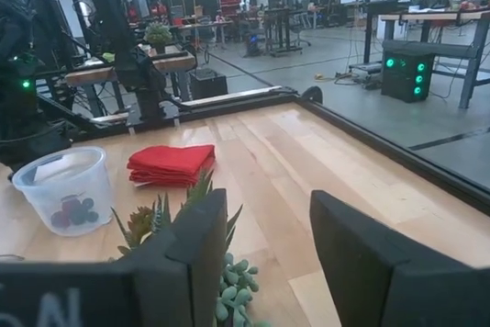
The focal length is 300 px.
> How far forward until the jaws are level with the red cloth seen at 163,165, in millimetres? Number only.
345
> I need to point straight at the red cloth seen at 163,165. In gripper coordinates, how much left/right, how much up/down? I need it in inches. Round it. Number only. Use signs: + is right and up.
(-5, -5)
